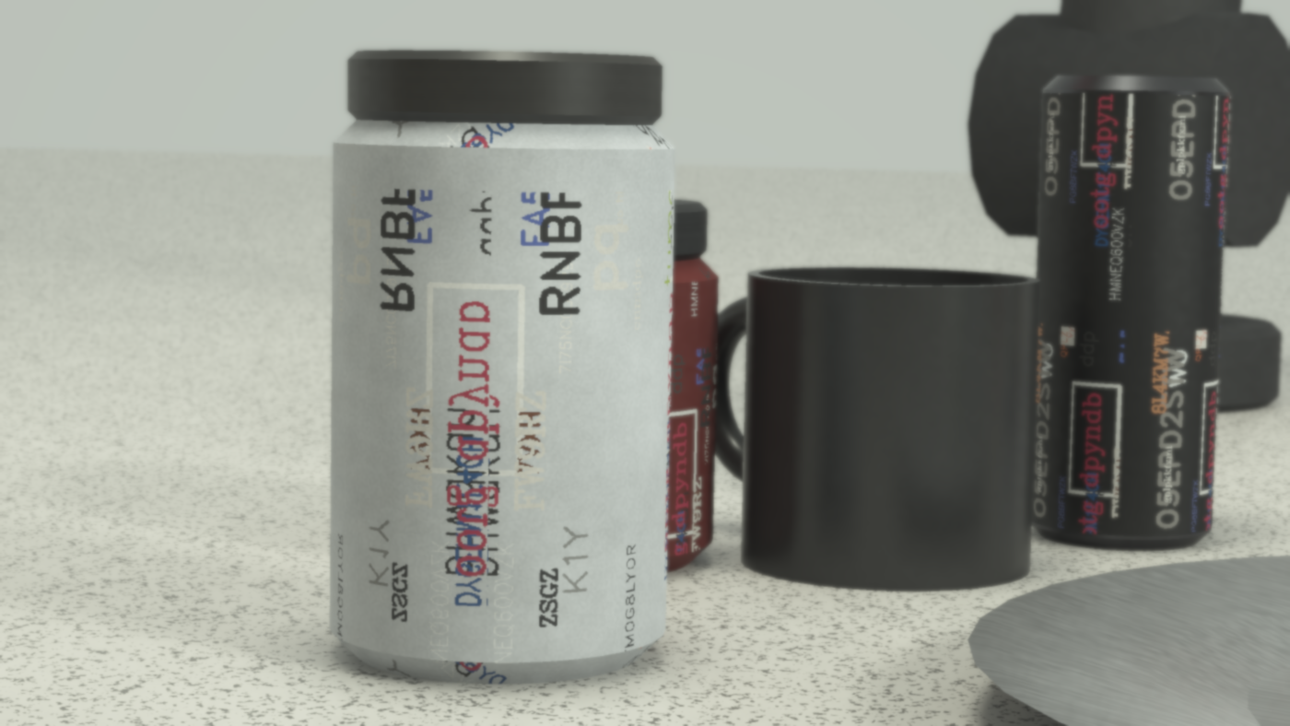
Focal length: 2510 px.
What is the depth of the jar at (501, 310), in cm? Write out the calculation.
Physical size: about 13.3 cm
Edges: (496, 684), (505, 51)
Size in pixels = sqrt((505 - 496)^2 + (684 - 51)^2) = 633 px
Distance = focal length * physical size / size in pixels = 2510 * 13.3 / 633 = 52.7 cm
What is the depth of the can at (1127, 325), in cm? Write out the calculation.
Physical size: about 13.3 cm
Edges: (1120, 550), (1136, 76)
Size in pixels = sqrt((1136 - 1120)^2 + (550 - 76)^2) = 474 px
Distance = focal length * physical size / size in pixels = 2510 * 13.3 / 474 = 70.4 cm
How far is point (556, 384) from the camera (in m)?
0.525
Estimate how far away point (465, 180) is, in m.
0.519
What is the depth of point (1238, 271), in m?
2.032
